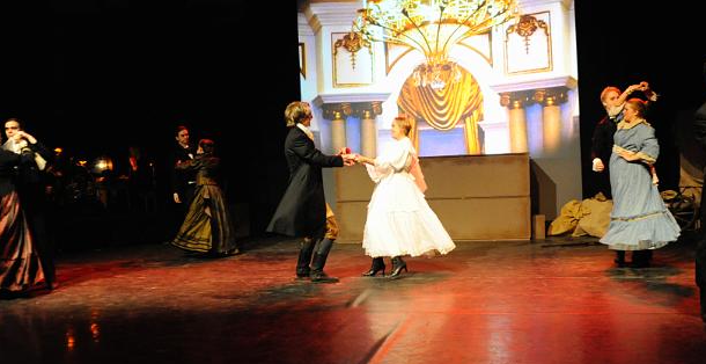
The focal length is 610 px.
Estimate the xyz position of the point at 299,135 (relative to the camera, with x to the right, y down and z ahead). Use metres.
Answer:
(-0.44, -0.39, 5.03)

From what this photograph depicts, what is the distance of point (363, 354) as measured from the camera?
2.93m

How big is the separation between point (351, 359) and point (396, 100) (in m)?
6.21

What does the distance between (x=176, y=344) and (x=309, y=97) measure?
6.33 metres

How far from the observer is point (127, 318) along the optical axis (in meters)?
4.05

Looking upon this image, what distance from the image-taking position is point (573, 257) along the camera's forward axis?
6.01 meters

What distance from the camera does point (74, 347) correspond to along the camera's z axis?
3.34 meters

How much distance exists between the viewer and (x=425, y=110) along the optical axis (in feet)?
28.1

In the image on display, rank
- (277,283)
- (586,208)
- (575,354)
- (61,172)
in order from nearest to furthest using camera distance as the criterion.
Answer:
(575,354) < (277,283) < (586,208) < (61,172)

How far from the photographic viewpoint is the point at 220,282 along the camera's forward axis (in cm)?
541

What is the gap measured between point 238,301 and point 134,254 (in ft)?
12.9

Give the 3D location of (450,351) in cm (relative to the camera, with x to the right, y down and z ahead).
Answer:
(47, 81, 290)

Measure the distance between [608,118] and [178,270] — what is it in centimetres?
447

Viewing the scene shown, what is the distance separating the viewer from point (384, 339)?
126 inches

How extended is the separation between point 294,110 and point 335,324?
2105mm

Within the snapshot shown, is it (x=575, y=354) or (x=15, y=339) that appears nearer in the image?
(x=575, y=354)

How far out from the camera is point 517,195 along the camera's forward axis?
793cm

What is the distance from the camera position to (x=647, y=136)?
4.94m

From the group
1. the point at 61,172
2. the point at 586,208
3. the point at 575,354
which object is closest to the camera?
the point at 575,354

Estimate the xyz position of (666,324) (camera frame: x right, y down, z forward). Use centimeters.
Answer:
(170, 77, 325)

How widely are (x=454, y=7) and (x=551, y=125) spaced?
2.09m

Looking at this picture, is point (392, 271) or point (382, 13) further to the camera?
point (382, 13)
